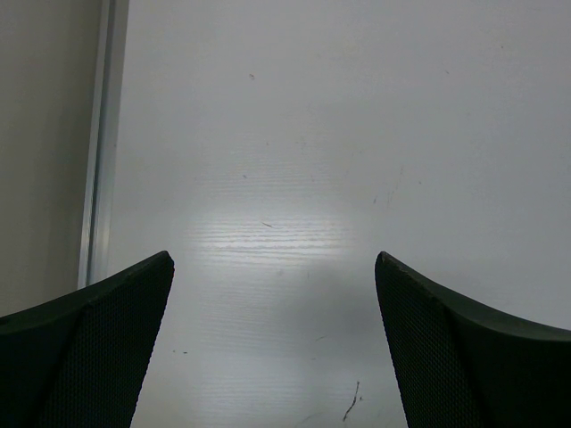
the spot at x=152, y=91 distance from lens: 40.4 cm
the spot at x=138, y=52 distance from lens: 41.2 cm
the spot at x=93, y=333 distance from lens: 8.8 cm
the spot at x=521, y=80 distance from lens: 37.1 cm
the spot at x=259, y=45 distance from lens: 40.0 cm
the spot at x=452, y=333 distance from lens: 7.8 cm
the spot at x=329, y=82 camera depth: 38.8 cm
